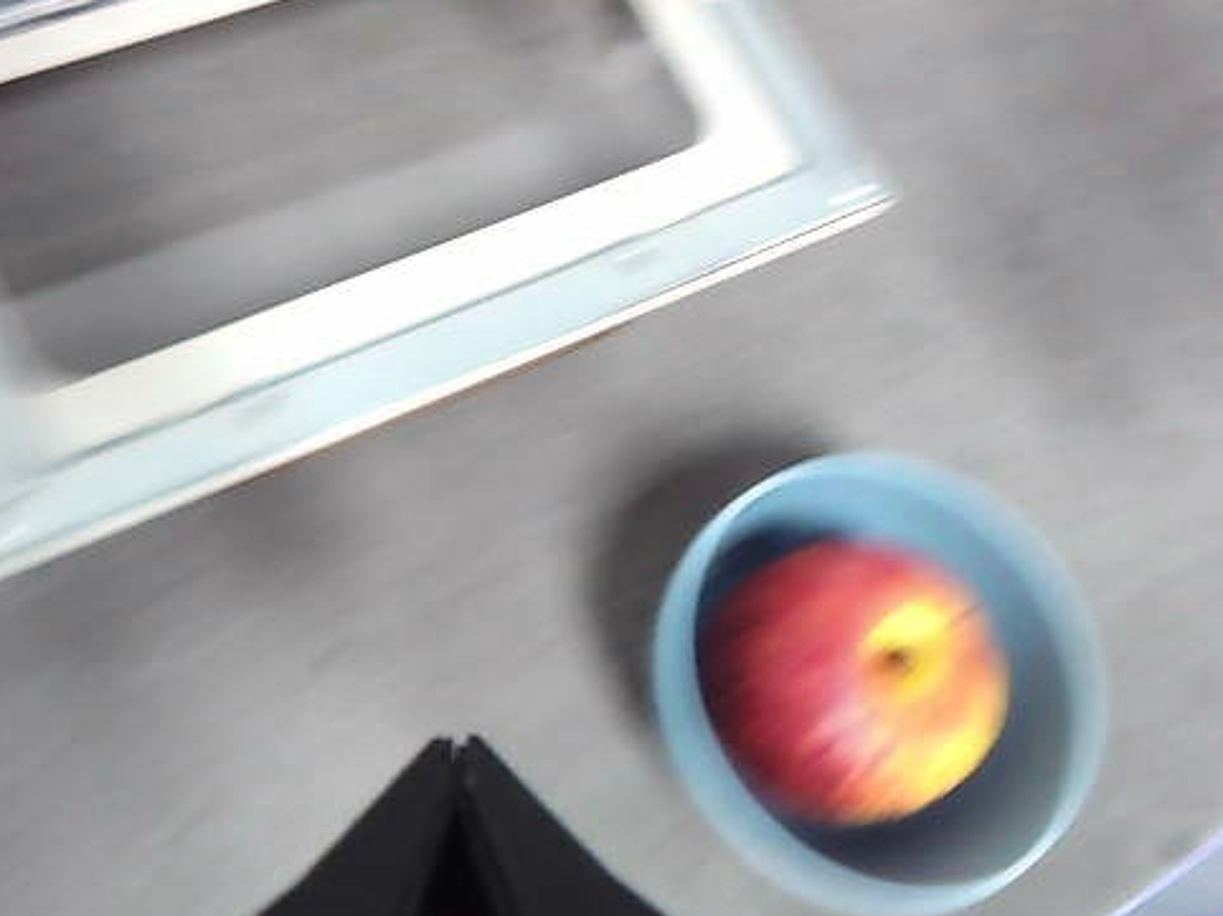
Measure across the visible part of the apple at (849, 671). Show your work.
Actual size ≈ 7.3 cm
Opposite edges: (791, 554), (918, 808)
Size in the image = √((918 - 791)² + (808 - 554)²) = 284 px
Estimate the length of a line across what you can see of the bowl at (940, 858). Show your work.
Actual size ≈ 12.0 cm
Opposite edges: (712, 518), (1044, 850)
Size in the image = √((1044 - 712)² + (850 - 518)²) = 470 px
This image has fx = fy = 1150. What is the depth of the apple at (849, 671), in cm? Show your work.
Depth = focal length × actual size / size in the image = 1150 × 7.3 / 284 = 29.6 cm
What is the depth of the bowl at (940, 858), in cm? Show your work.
Depth = focal length × actual size / size in the image = 1150 × 12.0 / 470 = 29.4 cm
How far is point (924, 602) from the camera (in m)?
0.303
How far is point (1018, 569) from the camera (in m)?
0.324
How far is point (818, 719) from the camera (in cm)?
29.1
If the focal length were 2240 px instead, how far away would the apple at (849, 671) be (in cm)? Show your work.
Depth = focal length × actual size / size in the image = 2240 × 7.3 / 284 = 57.6 cm
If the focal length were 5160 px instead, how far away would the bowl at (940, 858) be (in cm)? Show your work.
Depth = focal length × actual size / size in the image = 5160 × 12.0 / 470 = 131.7 cm
